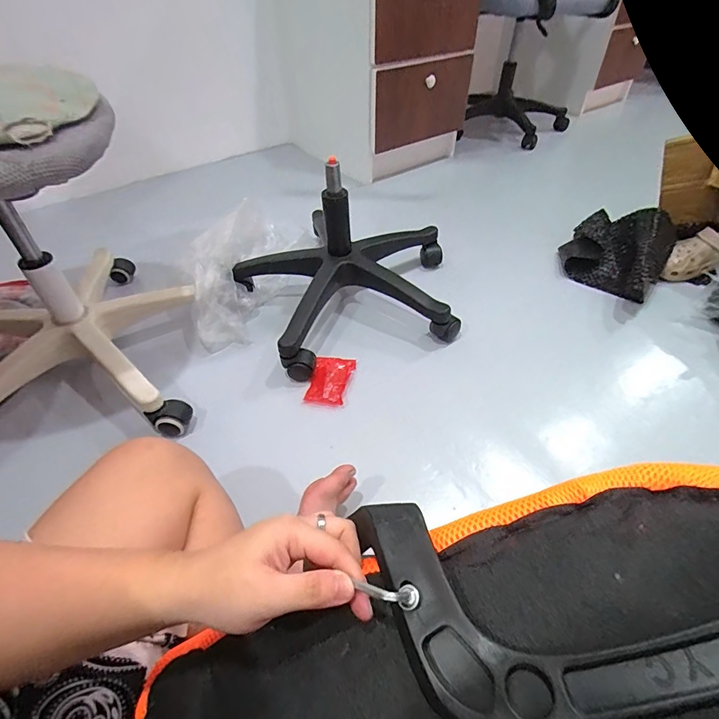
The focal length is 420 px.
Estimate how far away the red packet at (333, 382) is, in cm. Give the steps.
Edges: (338, 357), (322, 406)
True size ≈ 9.2 cm
Apparent size = sqrt((338 - 322)^2 + (406 - 357)^2) = 52 px
Depth = focal length * true size / apparent size = 420 * 9.2 / 52 = 74.3 cm
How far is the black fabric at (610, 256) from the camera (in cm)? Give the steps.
Edges: (558, 249), (673, 249)
True size ≈ 26.8 cm
Apparent size = 673 - 558 = 115 px
Depth = focal length * true size / apparent size = 420 * 26.8 / 115 = 97.9 cm
